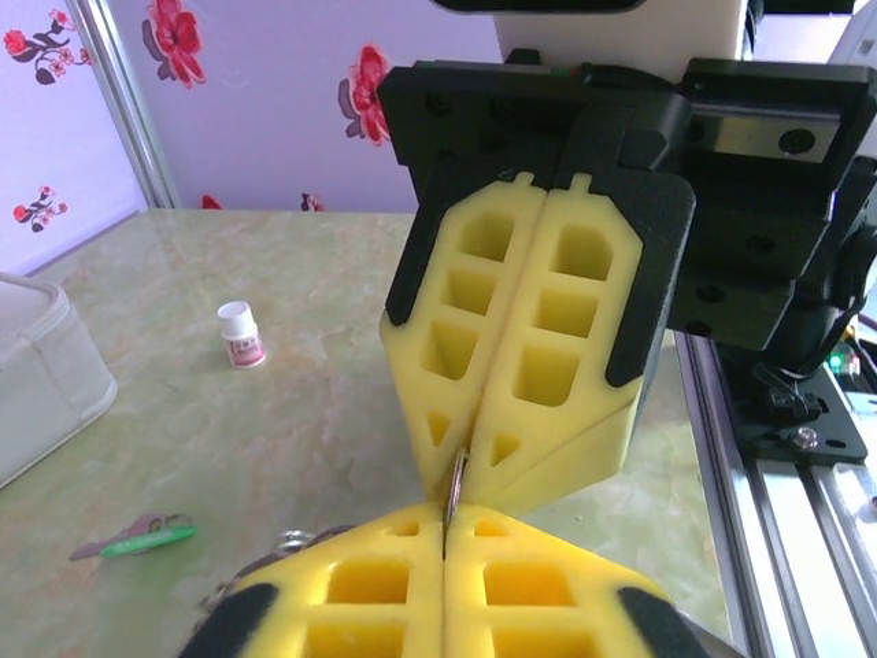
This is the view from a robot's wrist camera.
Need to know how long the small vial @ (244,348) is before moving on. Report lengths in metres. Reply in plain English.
Roughly 0.056 meters.
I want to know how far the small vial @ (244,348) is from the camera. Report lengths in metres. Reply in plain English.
Maybe 0.440 meters.
